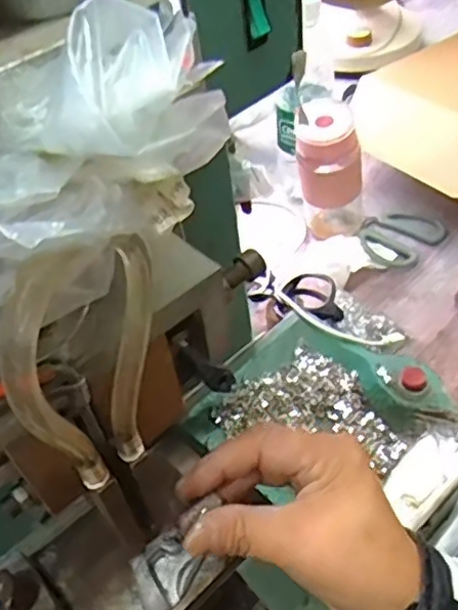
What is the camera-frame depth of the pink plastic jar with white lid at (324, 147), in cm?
64.2
